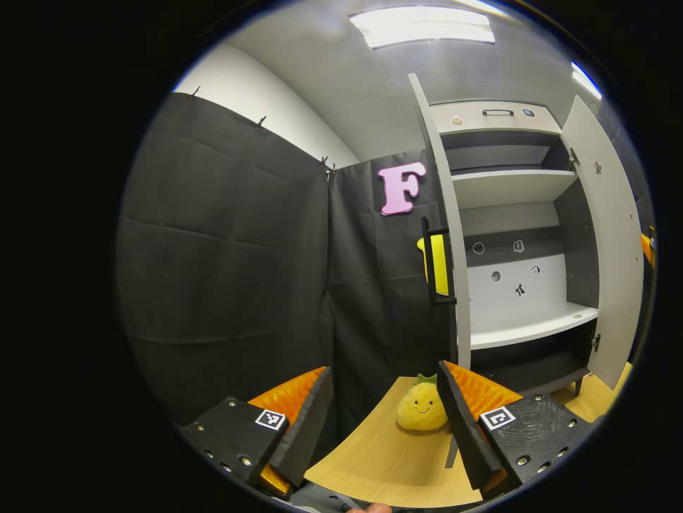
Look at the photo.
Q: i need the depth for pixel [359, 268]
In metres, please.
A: Maybe 1.147m.
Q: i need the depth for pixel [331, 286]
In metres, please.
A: Maybe 1.216m.
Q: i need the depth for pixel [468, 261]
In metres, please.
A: Maybe 0.652m.
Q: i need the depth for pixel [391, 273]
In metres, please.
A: Maybe 1.061m.
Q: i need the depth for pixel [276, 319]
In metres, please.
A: Maybe 0.993m.
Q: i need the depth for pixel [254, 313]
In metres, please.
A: Maybe 0.917m.
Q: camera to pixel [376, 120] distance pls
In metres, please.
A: It's 2.094m away.
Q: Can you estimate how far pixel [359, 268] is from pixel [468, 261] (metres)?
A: It comes to 0.590m.
